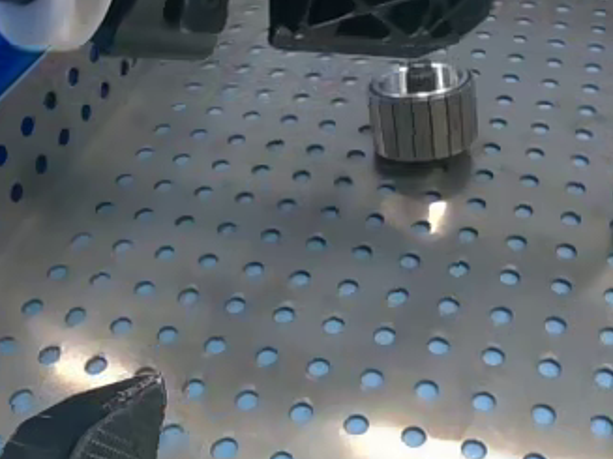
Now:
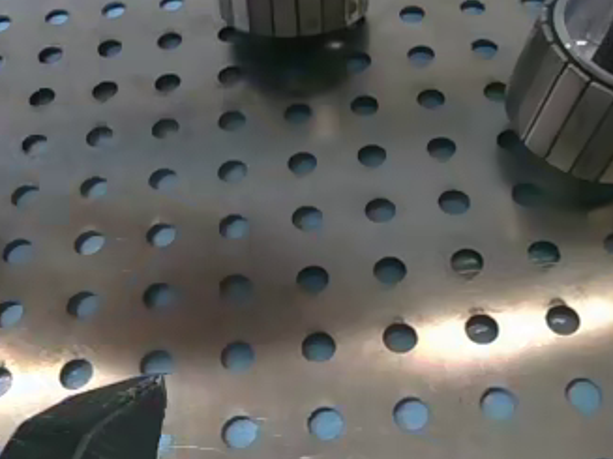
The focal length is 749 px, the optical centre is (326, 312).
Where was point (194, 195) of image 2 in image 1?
[578, 345]
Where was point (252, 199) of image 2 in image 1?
out of view
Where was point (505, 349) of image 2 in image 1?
out of view
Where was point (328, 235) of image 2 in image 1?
out of view
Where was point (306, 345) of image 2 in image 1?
out of view
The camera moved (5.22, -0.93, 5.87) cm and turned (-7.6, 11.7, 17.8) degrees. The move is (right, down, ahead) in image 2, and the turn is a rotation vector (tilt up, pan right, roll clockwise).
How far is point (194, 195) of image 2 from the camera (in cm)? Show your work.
Match in image 1: (578, 345)
Lens distortion: small
Corrected for the turn = (578, 345) rotated by (7.6, -11.7, -17.8) degrees = (403, 195)
Disparity in x = 403 - 194 = 209 px
Pixels from centre = 403 - 326 = 77 px
Depth = (focal length * move right - pixels from centre * move ahead) / disparity = (749 * 5.22 - 77 * 5.87) / 209 = (3909.78 - 451.99) / 209 = 3457.79 / 209 = 16.5 cm
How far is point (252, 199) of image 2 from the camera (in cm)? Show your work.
Match in image 1: out of view, so can't triangulate
Estimated depth ~ 16.2 cm
